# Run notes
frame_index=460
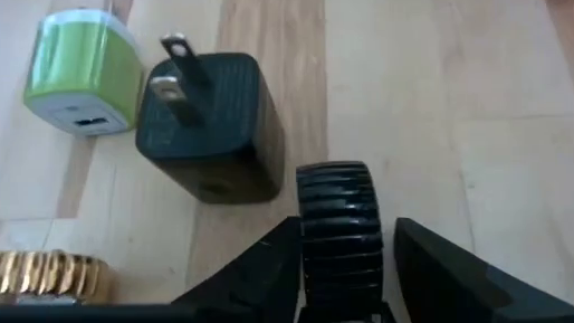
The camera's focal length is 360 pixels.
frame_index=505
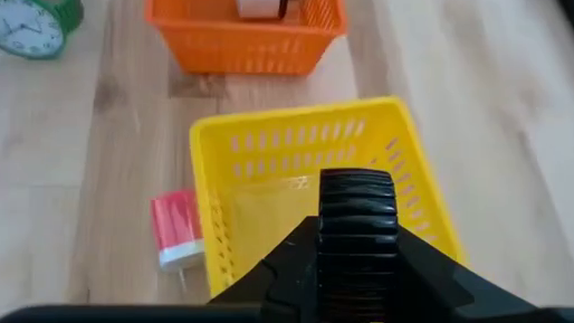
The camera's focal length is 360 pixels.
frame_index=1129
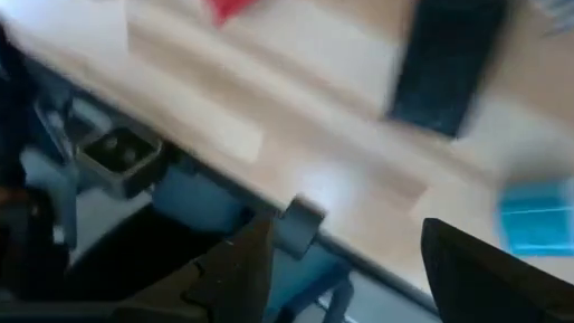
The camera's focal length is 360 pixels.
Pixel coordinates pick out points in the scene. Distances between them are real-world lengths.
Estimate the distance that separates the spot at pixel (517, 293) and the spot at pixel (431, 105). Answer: It comes to 10.6cm.
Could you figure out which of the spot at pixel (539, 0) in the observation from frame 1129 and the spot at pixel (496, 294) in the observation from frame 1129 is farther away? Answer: The spot at pixel (539, 0) in the observation from frame 1129 is more distant.
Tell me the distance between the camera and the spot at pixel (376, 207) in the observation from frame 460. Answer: The depth is 9.4cm.
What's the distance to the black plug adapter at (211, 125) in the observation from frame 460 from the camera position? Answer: Estimated at 9.3cm.
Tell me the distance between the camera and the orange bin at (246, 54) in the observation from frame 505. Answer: It's about 23.2cm away.
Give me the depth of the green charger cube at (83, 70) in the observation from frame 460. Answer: The camera is 12.6cm from the green charger cube at (83, 70) in the observation from frame 460.
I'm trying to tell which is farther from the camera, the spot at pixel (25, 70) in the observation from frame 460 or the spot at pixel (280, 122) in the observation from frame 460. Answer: The spot at pixel (25, 70) in the observation from frame 460 sits farther back.
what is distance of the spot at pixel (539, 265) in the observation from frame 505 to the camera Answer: The depth is 22.2cm.
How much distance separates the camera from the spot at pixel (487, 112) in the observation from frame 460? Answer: Approximately 12.2cm.
